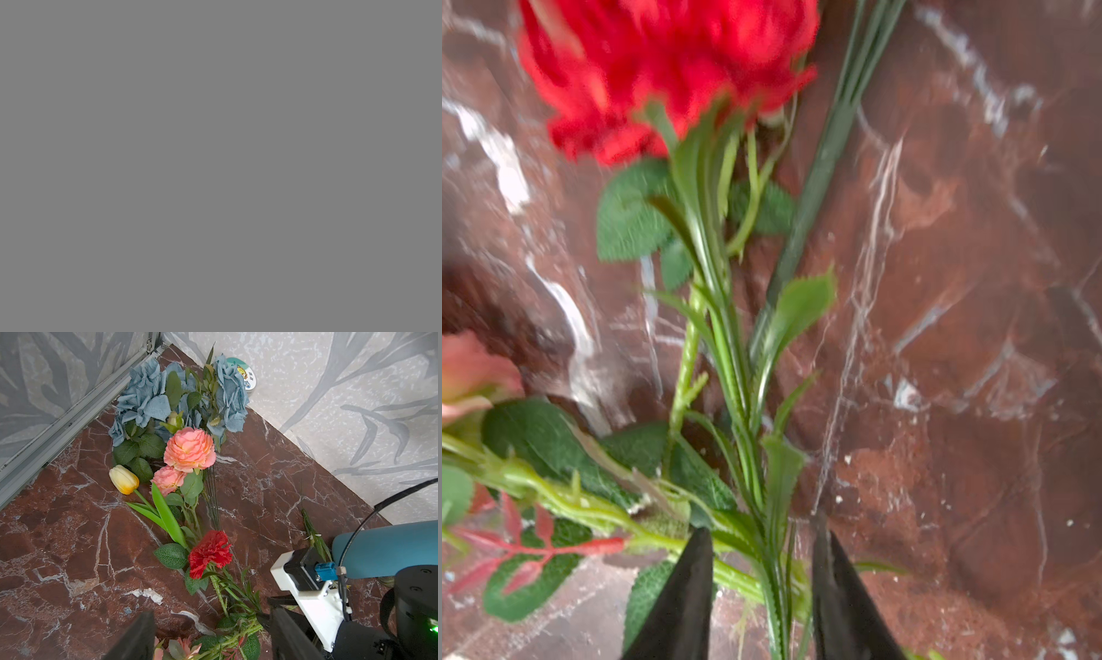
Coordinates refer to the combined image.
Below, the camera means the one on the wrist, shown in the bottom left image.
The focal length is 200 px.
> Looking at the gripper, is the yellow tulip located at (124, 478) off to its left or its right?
Left
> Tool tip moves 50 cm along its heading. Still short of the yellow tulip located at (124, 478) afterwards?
No
